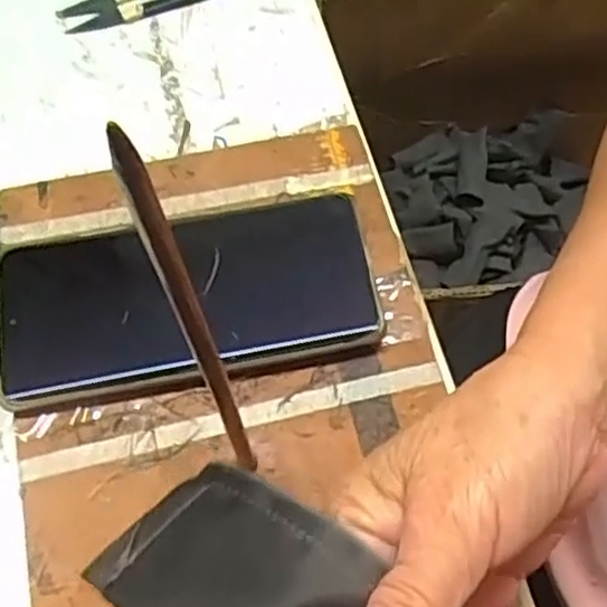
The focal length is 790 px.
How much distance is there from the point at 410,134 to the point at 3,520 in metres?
0.80

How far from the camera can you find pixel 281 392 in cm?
33.8

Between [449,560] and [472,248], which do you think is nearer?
[449,560]

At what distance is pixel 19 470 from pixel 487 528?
7.64 inches

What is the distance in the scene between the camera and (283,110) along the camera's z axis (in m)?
0.41

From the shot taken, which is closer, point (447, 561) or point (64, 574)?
point (447, 561)

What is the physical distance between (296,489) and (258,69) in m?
0.22

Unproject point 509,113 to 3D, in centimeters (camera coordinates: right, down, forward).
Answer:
(25.9, -23.9, 97.8)

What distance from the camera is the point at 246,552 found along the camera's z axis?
0.763 feet

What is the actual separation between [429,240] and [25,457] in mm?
631

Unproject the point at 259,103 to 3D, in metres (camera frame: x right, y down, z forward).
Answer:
(-0.023, -0.105, 0.412)

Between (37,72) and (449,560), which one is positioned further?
(37,72)

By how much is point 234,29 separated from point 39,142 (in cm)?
12.1

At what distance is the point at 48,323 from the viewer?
0.34m

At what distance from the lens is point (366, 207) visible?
1.220ft

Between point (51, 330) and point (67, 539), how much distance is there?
0.08m

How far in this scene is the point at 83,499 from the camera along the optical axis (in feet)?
1.05

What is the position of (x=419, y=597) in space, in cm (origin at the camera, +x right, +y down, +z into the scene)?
(3.0, 7.6, 21.1)

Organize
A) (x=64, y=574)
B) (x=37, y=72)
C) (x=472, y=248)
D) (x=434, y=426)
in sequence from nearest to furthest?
1. (x=434, y=426)
2. (x=64, y=574)
3. (x=37, y=72)
4. (x=472, y=248)

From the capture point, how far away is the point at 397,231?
374 mm

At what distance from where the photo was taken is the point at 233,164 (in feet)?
1.26

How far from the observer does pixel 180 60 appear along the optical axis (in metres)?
0.42

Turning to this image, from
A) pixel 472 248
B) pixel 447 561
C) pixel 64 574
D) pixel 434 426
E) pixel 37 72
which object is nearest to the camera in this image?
pixel 447 561
